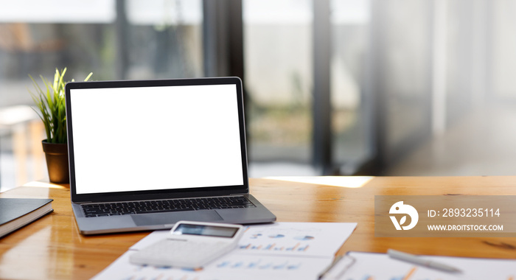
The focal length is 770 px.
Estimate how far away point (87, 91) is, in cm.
129.4
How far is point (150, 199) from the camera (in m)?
1.28
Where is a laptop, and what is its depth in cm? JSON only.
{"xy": [158, 154], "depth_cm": 129.7}
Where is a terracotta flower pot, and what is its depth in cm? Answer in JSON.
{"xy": [57, 161], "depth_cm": 146.0}
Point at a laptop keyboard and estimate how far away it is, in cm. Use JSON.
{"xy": [164, 206], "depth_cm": 124.0}
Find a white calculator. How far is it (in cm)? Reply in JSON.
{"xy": [191, 245], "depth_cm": 106.0}
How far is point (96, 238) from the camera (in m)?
1.12
